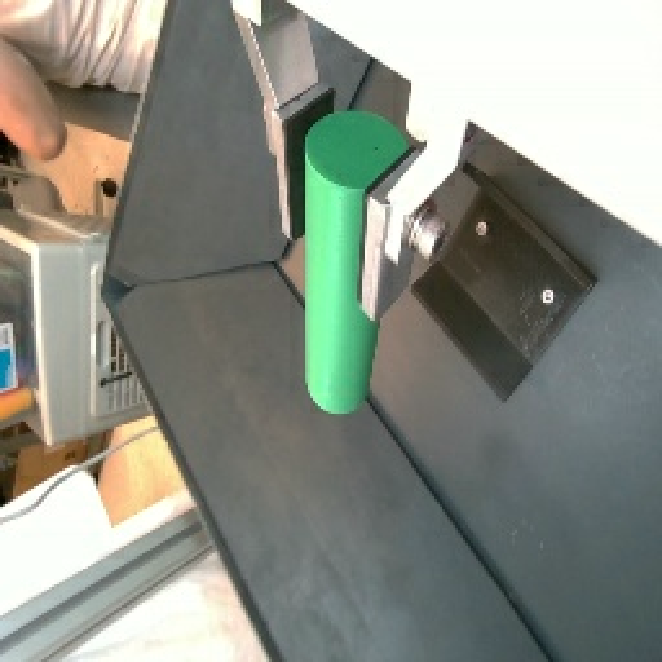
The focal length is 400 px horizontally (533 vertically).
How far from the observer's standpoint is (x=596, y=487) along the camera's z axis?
35.4 centimetres

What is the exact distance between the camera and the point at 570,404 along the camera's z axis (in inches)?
14.22

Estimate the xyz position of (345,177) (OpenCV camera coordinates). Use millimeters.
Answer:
(6, -33, 116)

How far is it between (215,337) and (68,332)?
18.34 inches

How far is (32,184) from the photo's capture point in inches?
61.53

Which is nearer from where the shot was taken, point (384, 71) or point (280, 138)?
point (280, 138)

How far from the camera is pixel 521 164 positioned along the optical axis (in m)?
0.371

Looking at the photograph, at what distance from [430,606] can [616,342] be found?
0.252 metres

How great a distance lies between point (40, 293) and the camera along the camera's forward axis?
750mm

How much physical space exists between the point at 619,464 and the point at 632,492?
1.9cm

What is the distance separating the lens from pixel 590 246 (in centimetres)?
34.4

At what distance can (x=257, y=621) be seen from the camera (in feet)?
1.342

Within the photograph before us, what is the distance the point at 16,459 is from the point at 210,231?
218.3 centimetres

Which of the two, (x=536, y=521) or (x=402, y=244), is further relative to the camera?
(x=536, y=521)

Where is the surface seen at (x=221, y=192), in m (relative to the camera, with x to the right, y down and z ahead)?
(-0.130, -0.131, 0.509)

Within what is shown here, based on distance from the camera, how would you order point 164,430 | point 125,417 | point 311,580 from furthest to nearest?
point 125,417 → point 164,430 → point 311,580

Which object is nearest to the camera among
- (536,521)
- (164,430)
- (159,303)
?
(536,521)

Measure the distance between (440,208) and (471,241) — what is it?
0.045m

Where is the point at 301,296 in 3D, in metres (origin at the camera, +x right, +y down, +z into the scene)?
(-0.030, -0.035, 0.537)

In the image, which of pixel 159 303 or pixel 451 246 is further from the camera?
pixel 159 303

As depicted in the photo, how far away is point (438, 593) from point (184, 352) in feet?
1.185

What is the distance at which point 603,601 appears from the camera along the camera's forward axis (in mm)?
357

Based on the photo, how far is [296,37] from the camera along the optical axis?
0.124 metres
